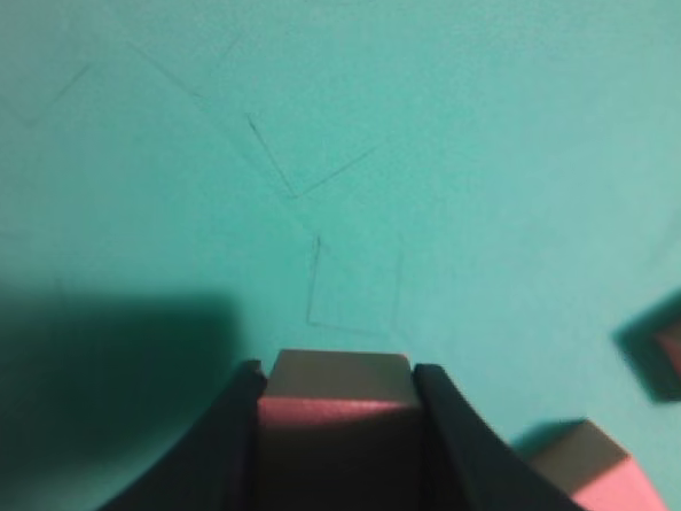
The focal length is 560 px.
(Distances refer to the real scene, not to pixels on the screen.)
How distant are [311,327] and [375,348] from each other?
24mm

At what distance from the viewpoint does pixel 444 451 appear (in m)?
0.086

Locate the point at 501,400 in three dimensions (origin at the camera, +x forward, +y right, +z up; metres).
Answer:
(0.206, 0.058, -0.052)

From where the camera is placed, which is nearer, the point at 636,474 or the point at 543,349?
the point at 636,474

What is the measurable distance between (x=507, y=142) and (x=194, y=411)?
14.6cm

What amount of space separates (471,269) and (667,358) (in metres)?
0.077

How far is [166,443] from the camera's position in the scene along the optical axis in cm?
20.4

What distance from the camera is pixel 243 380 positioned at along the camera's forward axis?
107mm

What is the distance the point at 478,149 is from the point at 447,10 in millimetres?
50

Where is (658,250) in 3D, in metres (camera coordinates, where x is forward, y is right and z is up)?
(0.203, 0.114, 0.002)

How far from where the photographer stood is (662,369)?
205 millimetres

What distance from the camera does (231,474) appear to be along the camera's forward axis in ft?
0.260

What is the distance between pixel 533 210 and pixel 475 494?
0.474 ft

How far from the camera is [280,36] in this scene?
0.633ft

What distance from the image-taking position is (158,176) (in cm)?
19.6

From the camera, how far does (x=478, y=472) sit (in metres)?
0.079

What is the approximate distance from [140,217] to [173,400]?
0.215 ft

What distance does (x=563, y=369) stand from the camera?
0.205 meters

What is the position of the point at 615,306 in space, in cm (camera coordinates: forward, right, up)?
(20.3, 9.8, -1.8)
